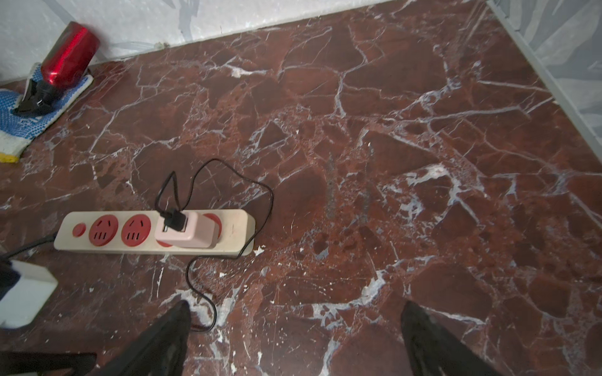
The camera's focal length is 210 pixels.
Please tell me the depth of point column 187, row 19 as seen from the camera. Tell me briefly.
Answer: 0.423 m or so.
How far does the camera sit from point column 244, row 58? Tell me briefly.
Answer: Roughly 0.385 m from the viewpoint.
Need to know the nearer one: point column 374, row 276 or point column 241, row 101. Answer in a sentence.
Answer: Pretty sure it's point column 374, row 276.
Any idea how far point column 187, row 19 is from point column 535, row 330? Answer in a sentence.
Answer: It comes to 0.662 m.
